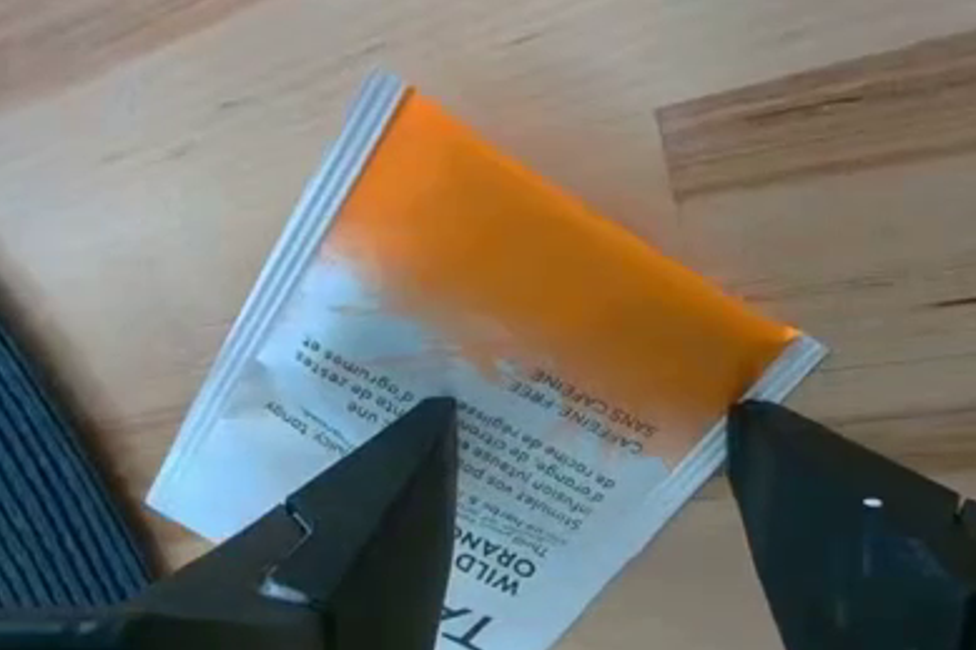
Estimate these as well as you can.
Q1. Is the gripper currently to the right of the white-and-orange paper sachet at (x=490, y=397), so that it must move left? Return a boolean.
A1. true

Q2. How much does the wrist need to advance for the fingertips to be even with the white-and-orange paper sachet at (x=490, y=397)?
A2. Still 0.005 meters.

